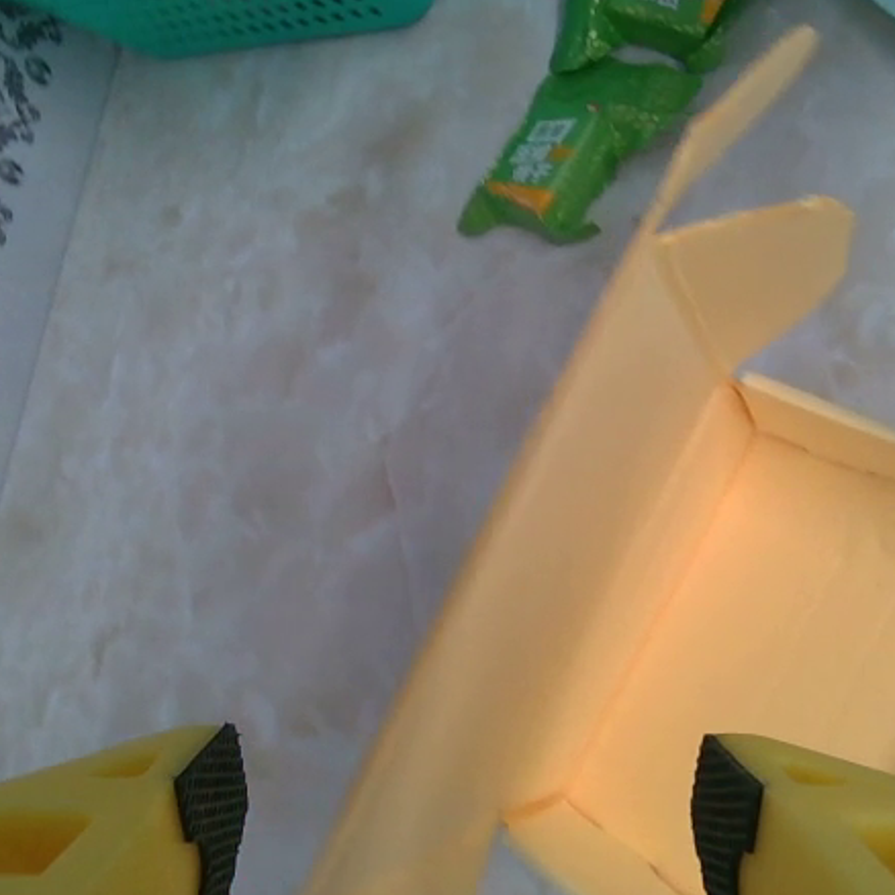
> The teal basket at 152,17 would end up on which side, right or left, if the picture were turned through 360°?
A: right
B: left
B
> To push the paper box at 714,552 off the farther of the photo's left and right edges, which side of it do I poke, left or right?
A: left
B: right
B
